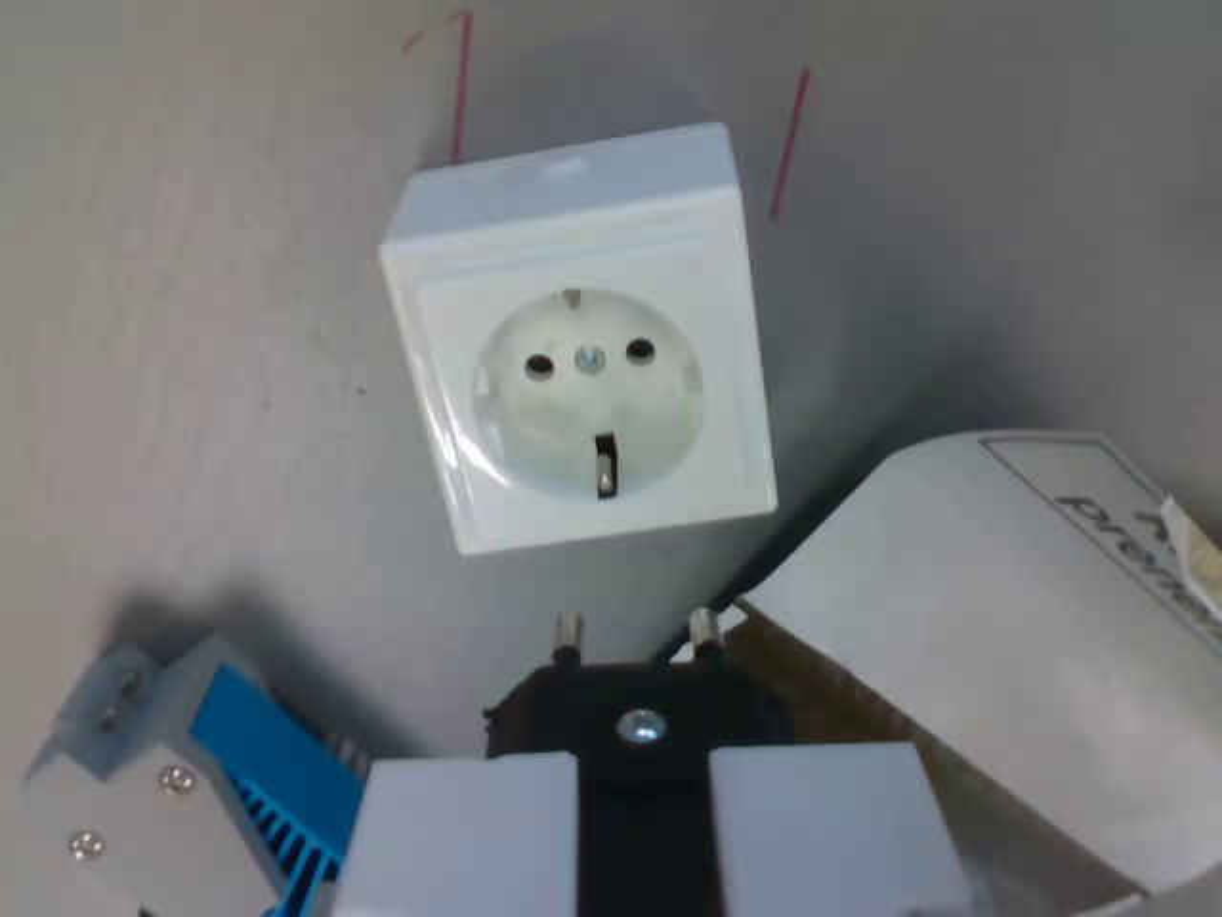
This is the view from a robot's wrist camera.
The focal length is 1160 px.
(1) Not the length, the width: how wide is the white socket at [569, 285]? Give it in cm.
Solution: about 5.8 cm
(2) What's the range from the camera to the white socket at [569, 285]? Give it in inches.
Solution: about 7.4 in
